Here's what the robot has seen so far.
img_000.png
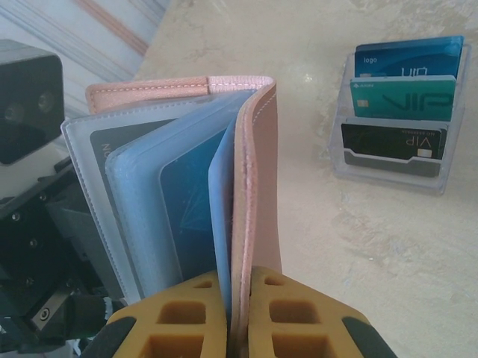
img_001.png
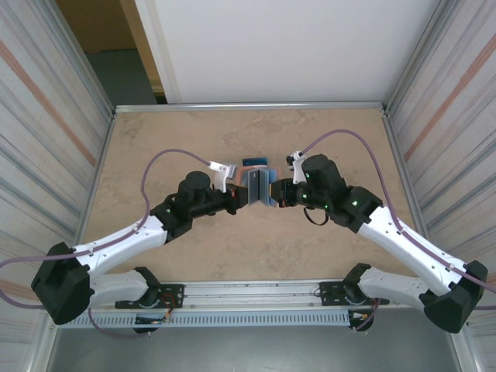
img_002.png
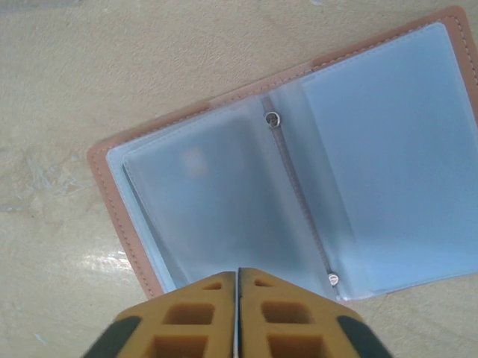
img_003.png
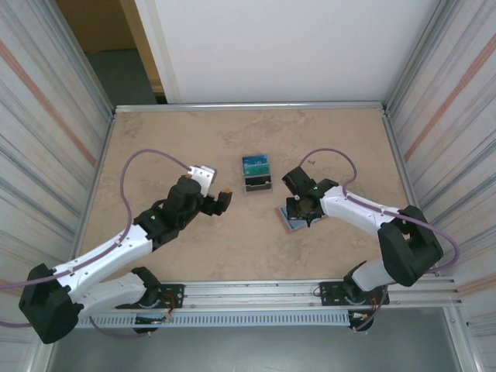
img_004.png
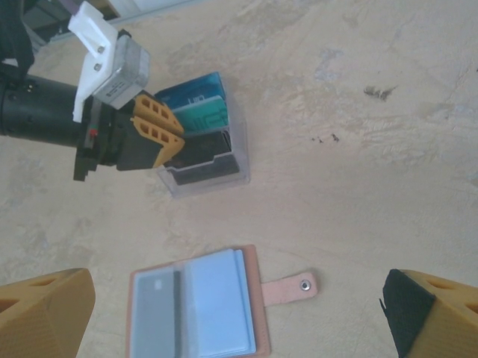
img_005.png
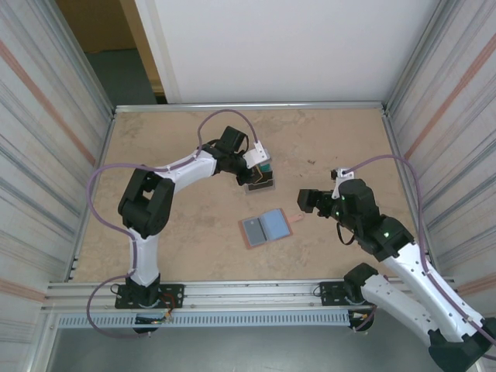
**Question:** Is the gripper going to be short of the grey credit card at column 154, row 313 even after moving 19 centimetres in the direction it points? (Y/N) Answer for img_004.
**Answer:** N

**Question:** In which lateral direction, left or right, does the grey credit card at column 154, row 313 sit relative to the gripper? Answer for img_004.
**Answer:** left

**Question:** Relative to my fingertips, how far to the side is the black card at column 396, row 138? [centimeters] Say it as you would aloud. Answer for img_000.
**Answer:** fourteen centimetres to the right

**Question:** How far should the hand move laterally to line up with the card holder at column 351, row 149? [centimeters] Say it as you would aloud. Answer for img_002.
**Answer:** four centimetres to the right

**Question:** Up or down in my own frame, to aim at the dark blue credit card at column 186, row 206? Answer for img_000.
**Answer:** up

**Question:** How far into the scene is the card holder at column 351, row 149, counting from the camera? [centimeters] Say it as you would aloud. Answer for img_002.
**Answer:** eleven centimetres

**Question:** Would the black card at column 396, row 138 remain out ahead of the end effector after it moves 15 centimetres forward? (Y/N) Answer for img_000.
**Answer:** Y

